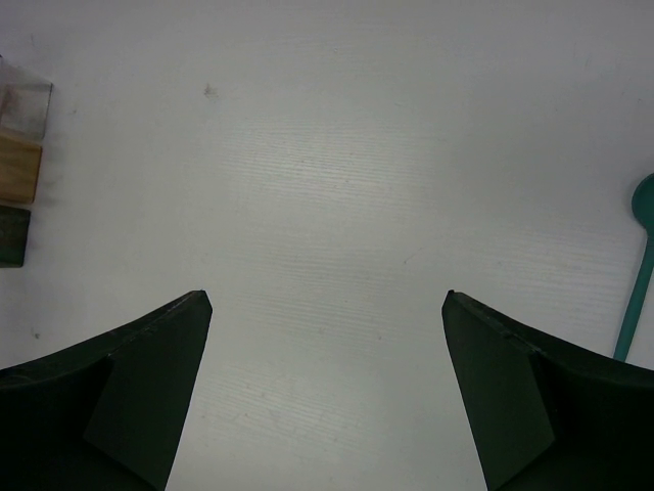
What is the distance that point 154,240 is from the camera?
1.414ft

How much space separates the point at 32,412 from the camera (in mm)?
62

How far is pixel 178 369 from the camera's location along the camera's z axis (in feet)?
0.391

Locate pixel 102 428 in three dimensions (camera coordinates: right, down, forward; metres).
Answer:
(-0.045, 0.037, 0.080)

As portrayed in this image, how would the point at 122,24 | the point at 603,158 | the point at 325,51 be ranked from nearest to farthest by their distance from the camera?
the point at 603,158 → the point at 325,51 → the point at 122,24

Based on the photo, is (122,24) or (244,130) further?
(122,24)

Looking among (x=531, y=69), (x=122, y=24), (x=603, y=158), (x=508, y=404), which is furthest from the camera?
(x=122, y=24)

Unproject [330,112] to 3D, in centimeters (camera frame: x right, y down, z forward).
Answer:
(0.7, -12.3, 37.7)

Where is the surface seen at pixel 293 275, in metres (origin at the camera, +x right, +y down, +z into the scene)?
(-0.028, 0.030, 0.377)

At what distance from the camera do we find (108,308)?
445 millimetres

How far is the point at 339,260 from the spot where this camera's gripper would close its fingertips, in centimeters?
21.6

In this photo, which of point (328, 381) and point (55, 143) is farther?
point (55, 143)

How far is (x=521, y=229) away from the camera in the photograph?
0.318 meters

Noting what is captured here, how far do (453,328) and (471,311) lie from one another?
1.8 cm

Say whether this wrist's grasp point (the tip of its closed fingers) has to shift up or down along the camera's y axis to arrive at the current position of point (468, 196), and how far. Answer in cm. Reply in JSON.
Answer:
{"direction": "up", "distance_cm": 6.0}

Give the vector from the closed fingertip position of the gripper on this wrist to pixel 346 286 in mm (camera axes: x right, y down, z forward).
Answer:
(21, 18, 211)

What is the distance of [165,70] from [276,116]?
154mm

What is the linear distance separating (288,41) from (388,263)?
0.241 meters

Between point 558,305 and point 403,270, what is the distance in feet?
0.398

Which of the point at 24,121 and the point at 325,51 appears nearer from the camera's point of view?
the point at 325,51

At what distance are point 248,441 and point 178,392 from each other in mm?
298

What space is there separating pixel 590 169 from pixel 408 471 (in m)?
0.282

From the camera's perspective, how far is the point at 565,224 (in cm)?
30.9

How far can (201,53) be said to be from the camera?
430mm

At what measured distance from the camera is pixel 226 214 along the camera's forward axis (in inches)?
15.95

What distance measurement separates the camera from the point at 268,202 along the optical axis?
39.1 cm

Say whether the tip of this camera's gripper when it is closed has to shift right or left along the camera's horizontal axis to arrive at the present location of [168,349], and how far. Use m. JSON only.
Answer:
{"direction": "left", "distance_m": 0.044}
